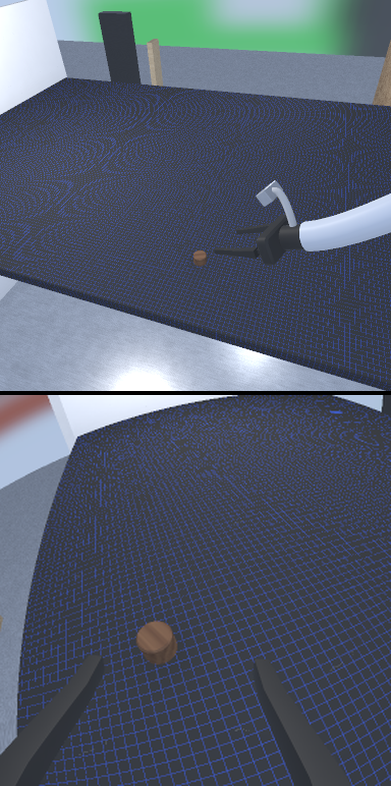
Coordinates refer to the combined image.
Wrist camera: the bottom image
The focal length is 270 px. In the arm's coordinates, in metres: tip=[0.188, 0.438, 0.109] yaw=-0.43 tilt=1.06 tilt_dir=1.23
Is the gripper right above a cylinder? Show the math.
Cylinder: at (156, 642)
Going straight down, the gripper lands at: (197, 705)
Gap right in the picture ~ -0.029 m
Gap up in the picture ~ 0.045 m
Picture right, in the arm's axes = (cos(yaw), sin(yaw)) = (cos(-0.43), sin(-0.43)) = (0.909, -0.417)
Picture up, in the arm's axes = (-sin(yaw), cos(yaw)) = (0.417, 0.909)
Move = gap right * picture right + gap up * picture up = -0.029 * (0.909, -0.417) + 0.045 * (0.417, 0.909) = (-0.008, 0.053) m
New position = tip + move = (0.188, 0.438) + (-0.008, 0.053) = (0.180, 0.491) m
Length of the move = sqrt((-0.008)**2 + 0.053**2) = 0.054 m
Lined up (within 0.02 m)? 0.054 >= 0.02, so no
